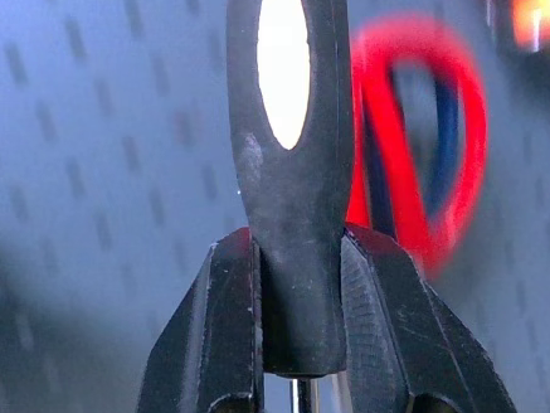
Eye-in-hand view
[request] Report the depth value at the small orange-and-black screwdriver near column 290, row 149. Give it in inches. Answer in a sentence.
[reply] Relative to the camera, the small orange-and-black screwdriver near column 290, row 149 sits at a depth of 3.6 in.
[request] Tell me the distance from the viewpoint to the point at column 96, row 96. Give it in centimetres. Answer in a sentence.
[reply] The point at column 96, row 96 has a depth from the camera of 20.3 cm.
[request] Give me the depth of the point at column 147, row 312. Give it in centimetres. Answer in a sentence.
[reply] Along the camera's viewing axis, the point at column 147, row 312 is 22.6 cm out.
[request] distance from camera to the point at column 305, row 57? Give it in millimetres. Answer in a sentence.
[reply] The depth of the point at column 305, row 57 is 90 mm.
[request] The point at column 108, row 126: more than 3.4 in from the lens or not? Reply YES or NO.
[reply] YES
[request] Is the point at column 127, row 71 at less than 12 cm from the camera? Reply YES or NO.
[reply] NO
